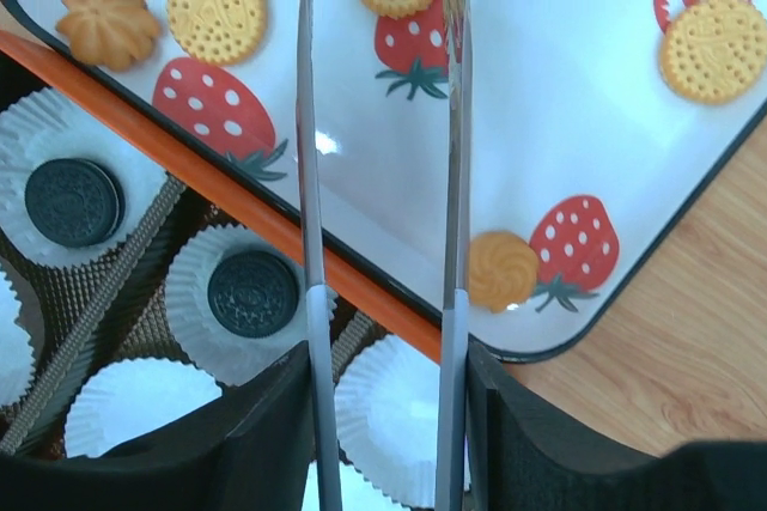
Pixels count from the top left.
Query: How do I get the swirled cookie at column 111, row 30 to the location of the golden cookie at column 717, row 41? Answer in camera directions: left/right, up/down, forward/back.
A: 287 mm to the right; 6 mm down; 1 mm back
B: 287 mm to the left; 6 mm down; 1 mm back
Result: A
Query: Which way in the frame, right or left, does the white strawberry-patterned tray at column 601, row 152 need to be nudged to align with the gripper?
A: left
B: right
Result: A
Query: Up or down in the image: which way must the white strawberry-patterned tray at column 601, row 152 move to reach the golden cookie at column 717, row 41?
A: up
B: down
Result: A
